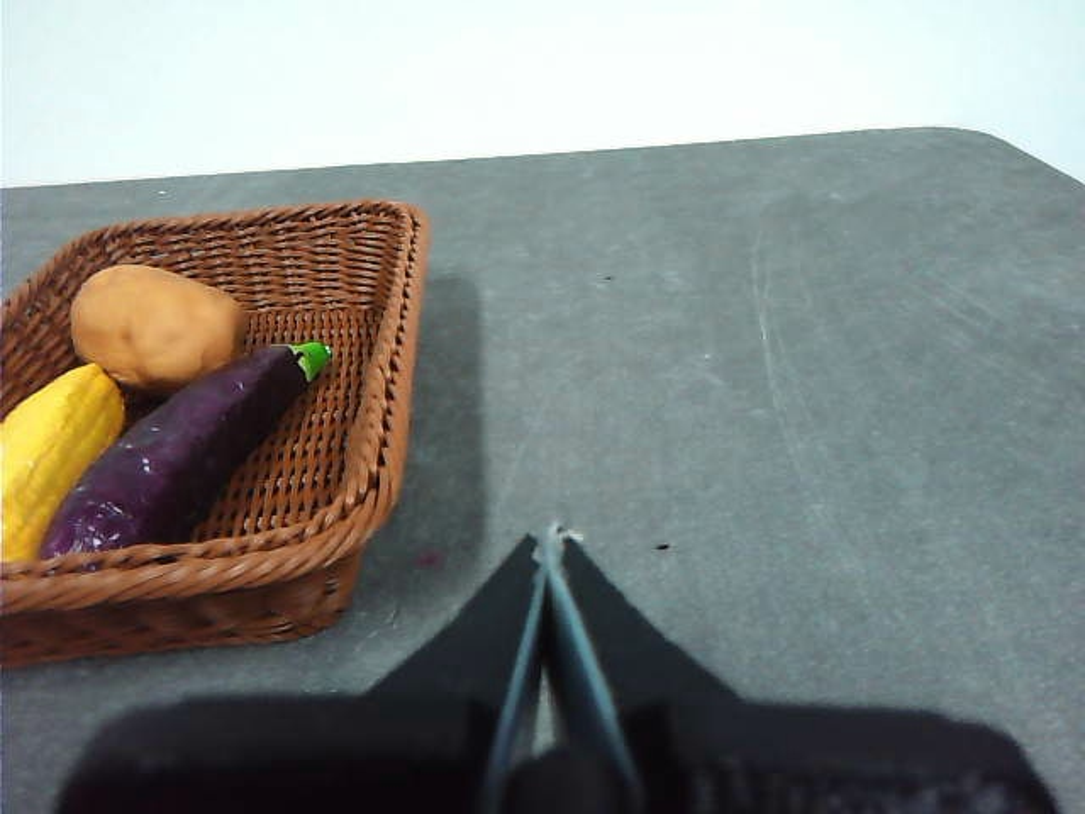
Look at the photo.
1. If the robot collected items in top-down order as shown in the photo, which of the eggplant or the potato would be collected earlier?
the potato
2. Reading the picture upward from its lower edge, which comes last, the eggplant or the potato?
the potato
